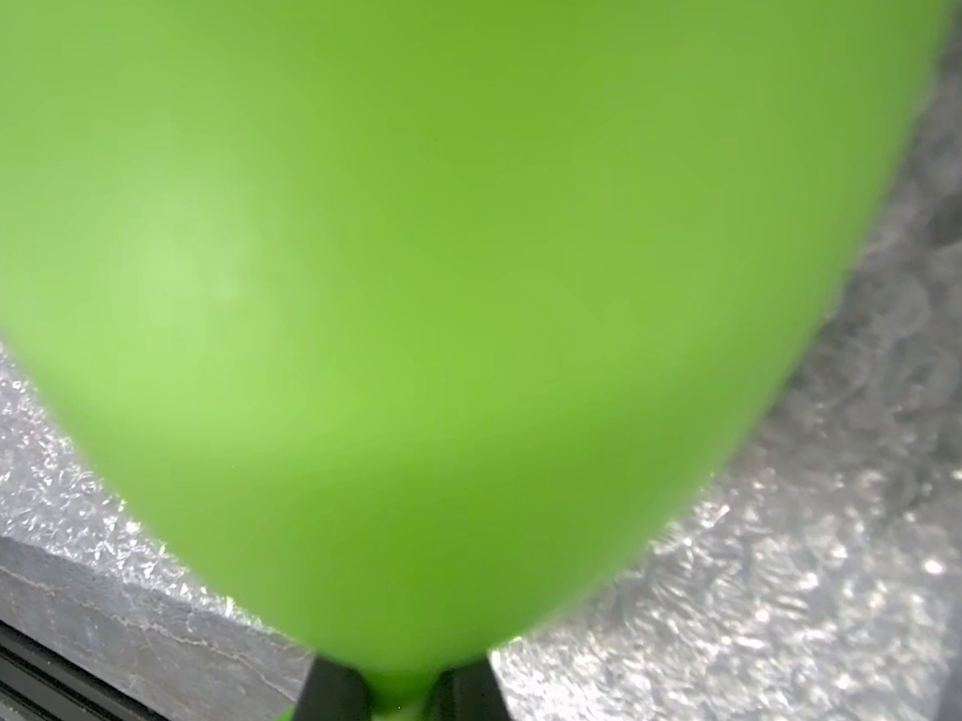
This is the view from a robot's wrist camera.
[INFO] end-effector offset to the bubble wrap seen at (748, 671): Right 7.4 cm, down 3.0 cm, forward 1.5 cm.
